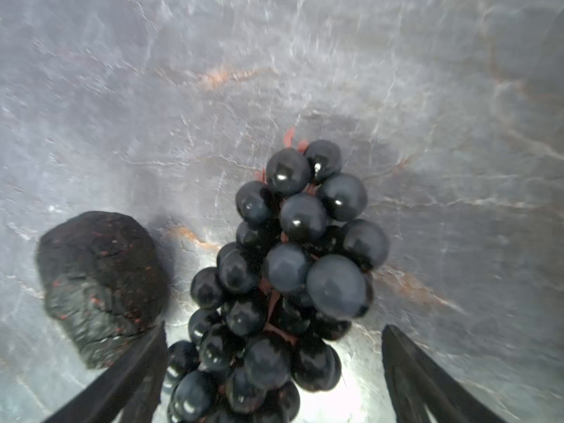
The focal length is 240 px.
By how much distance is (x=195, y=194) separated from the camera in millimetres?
157

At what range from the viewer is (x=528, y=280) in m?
0.11

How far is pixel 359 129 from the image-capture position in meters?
0.13

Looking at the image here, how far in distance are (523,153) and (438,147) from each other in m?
0.04

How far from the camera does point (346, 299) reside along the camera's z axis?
0.242 feet

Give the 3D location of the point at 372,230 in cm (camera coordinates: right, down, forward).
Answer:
(3.1, 0.6, 8.4)

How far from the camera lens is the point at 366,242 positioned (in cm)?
8.3

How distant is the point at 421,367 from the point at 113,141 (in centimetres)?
22.1

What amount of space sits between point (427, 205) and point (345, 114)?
6.2 cm

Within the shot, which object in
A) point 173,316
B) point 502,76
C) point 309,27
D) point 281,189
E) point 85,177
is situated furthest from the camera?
point 85,177

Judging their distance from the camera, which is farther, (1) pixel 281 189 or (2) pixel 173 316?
(2) pixel 173 316

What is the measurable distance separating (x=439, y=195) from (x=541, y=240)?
0.04 m

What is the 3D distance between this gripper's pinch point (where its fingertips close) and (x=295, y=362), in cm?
1.3

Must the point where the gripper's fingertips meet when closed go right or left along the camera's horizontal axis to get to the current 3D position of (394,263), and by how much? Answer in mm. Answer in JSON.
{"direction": "right", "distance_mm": 64}

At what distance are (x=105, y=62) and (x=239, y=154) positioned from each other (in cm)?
14.0

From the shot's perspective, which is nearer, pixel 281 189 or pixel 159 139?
pixel 281 189

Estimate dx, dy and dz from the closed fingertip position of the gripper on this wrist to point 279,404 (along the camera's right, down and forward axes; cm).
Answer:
(0.3, 3.3, 1.2)

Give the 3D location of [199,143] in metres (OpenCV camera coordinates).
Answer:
(-0.056, -0.043, 0.157)

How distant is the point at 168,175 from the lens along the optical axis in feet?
0.54

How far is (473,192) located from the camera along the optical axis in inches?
4.70

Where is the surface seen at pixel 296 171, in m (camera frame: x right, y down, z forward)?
(0.005, -0.015, 0.091)

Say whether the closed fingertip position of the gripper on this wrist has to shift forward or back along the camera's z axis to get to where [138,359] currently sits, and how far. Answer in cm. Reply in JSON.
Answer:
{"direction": "back", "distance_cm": 2.1}

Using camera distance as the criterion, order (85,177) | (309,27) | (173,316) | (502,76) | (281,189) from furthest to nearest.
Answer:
(85,177) → (173,316) → (309,27) → (502,76) → (281,189)

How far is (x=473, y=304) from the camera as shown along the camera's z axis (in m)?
0.12

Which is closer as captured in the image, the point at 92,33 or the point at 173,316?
the point at 173,316

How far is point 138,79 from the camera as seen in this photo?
171 mm
